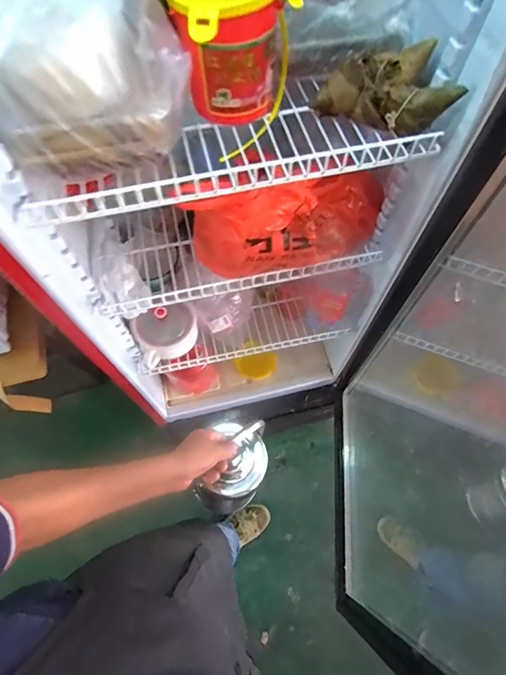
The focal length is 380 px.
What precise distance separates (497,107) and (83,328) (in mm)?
672

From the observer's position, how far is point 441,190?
0.50 meters

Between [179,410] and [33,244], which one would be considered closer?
[33,244]

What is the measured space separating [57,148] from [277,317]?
0.64 meters

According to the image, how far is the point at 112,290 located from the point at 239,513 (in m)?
0.98

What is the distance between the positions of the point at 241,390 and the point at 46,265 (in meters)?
0.78

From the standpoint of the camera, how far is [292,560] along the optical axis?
1359mm

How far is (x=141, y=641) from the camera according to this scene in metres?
0.31

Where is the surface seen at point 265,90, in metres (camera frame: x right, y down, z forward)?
(0.015, -0.303, 0.461)

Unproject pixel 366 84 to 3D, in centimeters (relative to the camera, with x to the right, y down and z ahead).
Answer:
(13.7, -30.3, 45.1)

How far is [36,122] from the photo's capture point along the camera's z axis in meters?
0.36

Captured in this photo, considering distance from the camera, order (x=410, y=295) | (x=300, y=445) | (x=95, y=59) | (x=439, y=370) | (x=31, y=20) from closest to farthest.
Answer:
(x=31, y=20), (x=95, y=59), (x=410, y=295), (x=439, y=370), (x=300, y=445)

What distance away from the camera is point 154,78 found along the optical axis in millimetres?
381

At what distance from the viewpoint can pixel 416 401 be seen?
3.832ft

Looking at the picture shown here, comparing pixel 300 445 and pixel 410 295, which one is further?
pixel 300 445

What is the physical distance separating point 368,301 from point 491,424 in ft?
1.99

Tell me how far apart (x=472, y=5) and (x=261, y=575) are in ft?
5.11

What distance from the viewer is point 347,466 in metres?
1.09

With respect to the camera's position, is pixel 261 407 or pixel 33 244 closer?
pixel 33 244

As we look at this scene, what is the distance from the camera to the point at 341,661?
1.19 meters

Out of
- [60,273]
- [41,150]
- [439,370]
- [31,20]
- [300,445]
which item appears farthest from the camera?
[300,445]

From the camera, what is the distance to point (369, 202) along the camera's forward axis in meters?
0.63

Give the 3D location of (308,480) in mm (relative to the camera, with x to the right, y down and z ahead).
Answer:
(216, 559, 1470)
